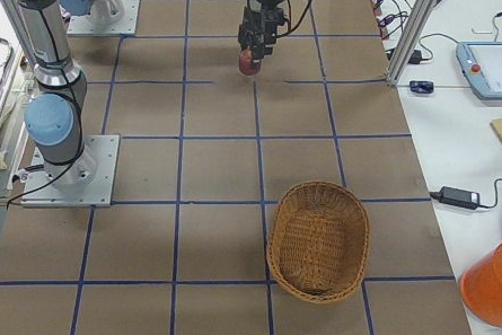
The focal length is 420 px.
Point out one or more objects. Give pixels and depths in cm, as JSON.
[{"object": "black power adapter", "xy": [450, 196], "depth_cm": 125.4}]
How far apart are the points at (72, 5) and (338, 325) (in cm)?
127.4
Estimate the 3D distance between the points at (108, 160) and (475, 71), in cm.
132.3
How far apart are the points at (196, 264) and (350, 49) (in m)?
1.001
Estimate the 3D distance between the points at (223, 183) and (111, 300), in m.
0.457
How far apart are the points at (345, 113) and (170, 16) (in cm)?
78.9
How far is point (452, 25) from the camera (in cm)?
169.2
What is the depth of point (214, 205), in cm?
117.9
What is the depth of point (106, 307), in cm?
103.3
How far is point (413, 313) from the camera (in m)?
1.018
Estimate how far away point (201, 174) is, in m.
1.234
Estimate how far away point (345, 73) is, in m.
1.443
